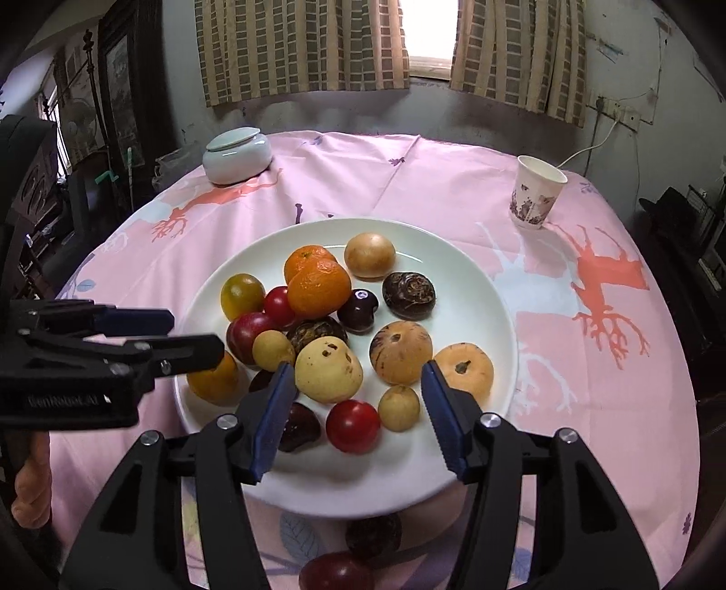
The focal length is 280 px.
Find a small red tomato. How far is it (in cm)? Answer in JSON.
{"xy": [353, 427], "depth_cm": 14.4}
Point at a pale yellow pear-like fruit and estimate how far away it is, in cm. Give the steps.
Pixel: (328, 370)
Edges: (311, 341), (341, 401)
Size in the image = sqrt((341 - 311)**2 + (401 - 341)**2) = 67 px
Real size ~ 3.8 cm
Distance = focal length * real size / size in the image = 280 * 3.8 / 67 = 15.9 cm
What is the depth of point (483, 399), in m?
0.15
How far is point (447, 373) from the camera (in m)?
0.16
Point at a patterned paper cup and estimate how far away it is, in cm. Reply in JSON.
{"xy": [538, 193], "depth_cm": 27.2}
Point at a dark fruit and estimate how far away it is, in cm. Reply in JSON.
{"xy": [373, 536], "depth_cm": 10.8}
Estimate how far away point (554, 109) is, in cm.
55.5
